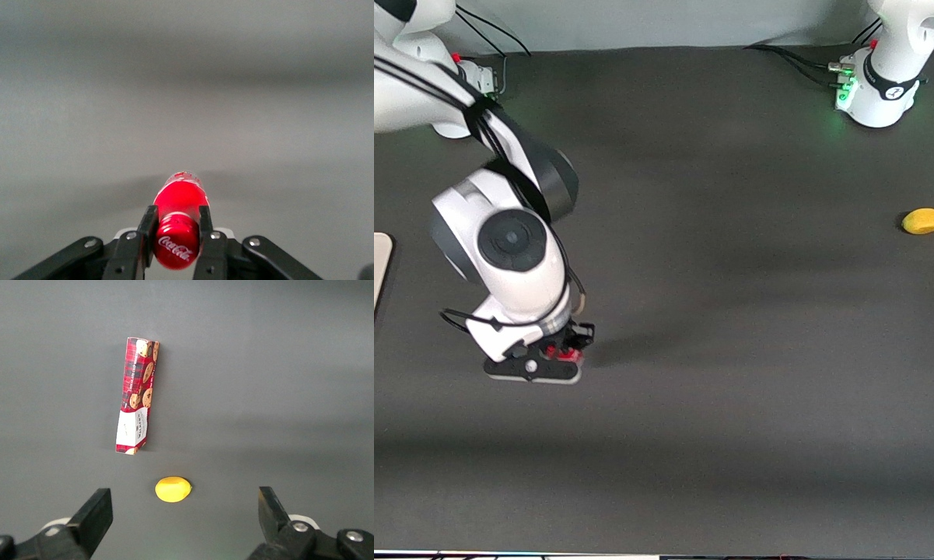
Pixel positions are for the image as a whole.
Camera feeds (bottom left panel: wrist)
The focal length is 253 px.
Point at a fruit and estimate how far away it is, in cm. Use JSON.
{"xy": [173, 488], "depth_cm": 56.7}
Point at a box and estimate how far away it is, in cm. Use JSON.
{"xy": [136, 395], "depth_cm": 48.9}
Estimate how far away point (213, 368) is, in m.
0.550
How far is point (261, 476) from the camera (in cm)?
60.6
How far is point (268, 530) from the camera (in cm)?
11.7
